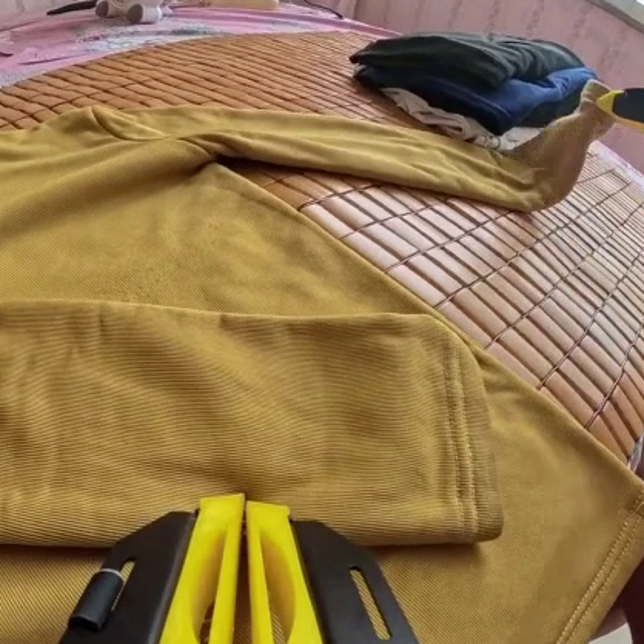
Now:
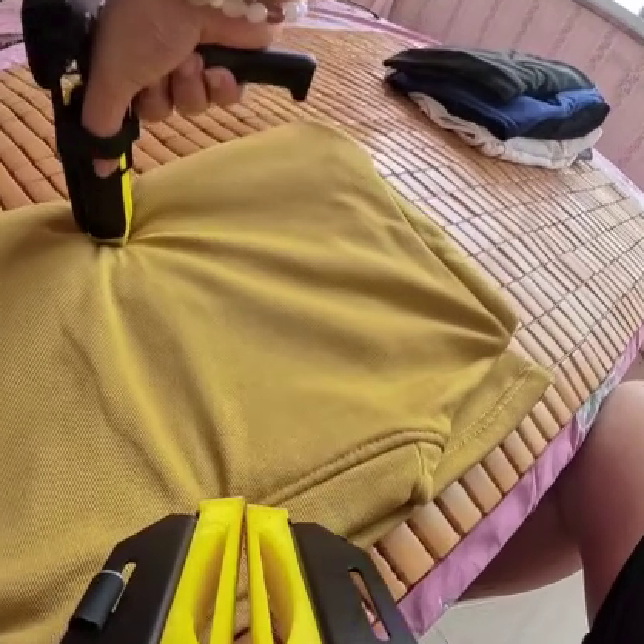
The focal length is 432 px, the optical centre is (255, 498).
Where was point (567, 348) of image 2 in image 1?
[607, 389]
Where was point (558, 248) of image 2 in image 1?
[576, 255]
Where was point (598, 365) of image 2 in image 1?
[641, 402]
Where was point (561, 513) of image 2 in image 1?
hidden
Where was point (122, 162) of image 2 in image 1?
moved
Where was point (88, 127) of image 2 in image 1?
moved
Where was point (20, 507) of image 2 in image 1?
out of view
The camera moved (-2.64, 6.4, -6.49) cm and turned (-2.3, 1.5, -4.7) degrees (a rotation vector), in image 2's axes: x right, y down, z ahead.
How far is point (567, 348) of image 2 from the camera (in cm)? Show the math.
In image 1: (607, 389)
Lens distortion: too large to triangulate
Depth ≈ 31.1 cm
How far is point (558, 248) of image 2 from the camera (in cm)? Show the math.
In image 1: (576, 255)
Lens distortion: too large to triangulate
Depth ≈ 37.1 cm
